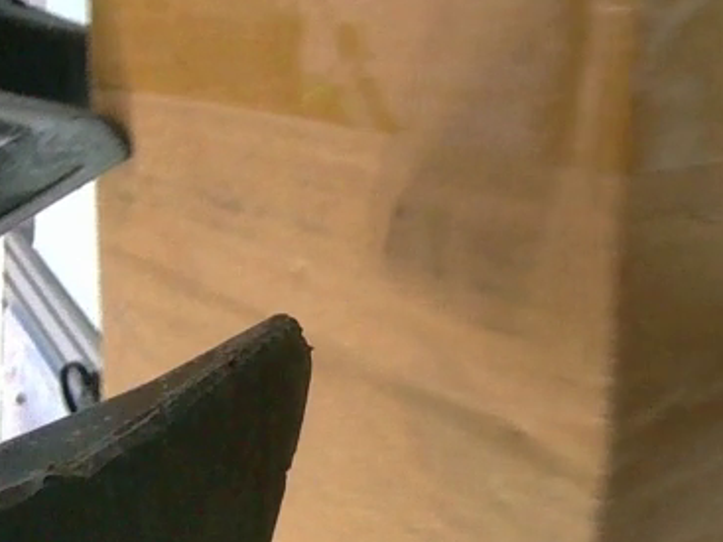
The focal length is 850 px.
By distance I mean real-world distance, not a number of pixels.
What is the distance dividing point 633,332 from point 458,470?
46 millimetres

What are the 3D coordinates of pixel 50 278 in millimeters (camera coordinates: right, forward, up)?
(-247, 768, -5)

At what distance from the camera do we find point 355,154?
0.537 feet

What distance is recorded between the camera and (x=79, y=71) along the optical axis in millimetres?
319

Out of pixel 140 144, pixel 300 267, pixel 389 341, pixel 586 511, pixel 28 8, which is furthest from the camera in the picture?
pixel 28 8

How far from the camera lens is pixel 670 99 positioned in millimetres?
114

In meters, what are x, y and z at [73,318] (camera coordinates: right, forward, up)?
(-0.216, 0.728, -0.035)

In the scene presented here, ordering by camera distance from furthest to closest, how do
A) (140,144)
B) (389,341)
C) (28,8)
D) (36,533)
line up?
(28,8) → (140,144) → (389,341) → (36,533)

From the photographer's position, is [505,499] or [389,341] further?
[389,341]

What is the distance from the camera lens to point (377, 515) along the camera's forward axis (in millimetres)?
174

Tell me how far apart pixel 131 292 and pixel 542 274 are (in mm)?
160

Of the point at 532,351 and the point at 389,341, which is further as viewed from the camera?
the point at 389,341

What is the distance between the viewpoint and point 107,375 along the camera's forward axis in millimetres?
282

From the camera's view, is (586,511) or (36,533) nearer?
(36,533)

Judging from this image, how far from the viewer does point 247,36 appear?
190mm

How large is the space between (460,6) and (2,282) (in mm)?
814

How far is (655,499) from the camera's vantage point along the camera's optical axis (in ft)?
0.425

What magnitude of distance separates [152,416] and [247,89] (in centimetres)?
10.5

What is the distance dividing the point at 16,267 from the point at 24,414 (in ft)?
0.446

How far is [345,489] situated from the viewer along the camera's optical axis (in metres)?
0.182

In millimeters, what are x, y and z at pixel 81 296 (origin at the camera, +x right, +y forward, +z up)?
(-206, 712, -18)

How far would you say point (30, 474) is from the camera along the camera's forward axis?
90 millimetres

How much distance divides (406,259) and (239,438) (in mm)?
45
